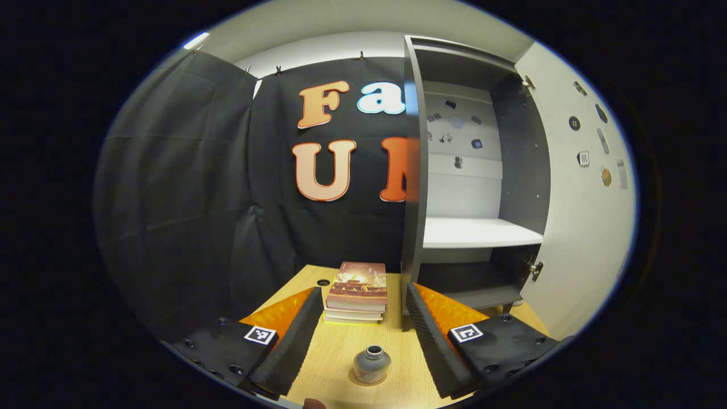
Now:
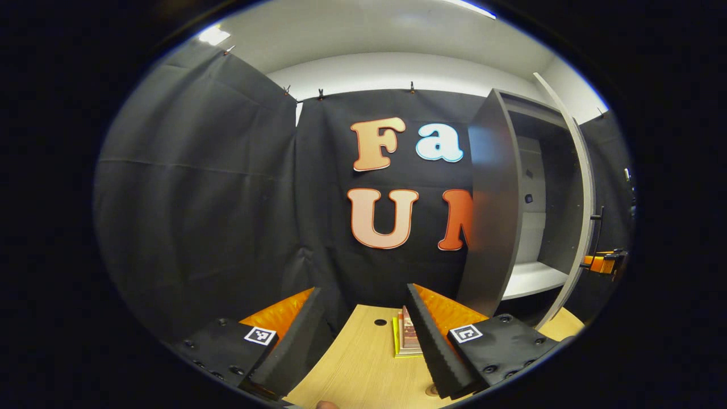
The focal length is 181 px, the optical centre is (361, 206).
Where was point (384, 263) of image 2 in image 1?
[328, 217]
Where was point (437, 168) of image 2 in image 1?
[378, 121]
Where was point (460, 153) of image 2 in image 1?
[402, 106]
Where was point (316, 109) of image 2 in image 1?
[273, 83]
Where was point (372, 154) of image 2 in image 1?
[315, 112]
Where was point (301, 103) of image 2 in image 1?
[261, 80]
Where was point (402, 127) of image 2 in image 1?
[346, 88]
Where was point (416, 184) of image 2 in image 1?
[356, 136]
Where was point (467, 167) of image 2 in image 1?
[406, 117]
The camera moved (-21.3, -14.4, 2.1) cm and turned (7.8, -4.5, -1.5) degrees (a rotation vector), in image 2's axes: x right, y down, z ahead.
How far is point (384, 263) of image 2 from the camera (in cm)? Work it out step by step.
In image 1: (328, 217)
Lens distortion: too large to triangulate
Depth ~ 86.0 cm
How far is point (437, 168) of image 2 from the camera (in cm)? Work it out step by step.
In image 1: (378, 121)
Lens distortion: too large to triangulate
Depth ~ 79.8 cm
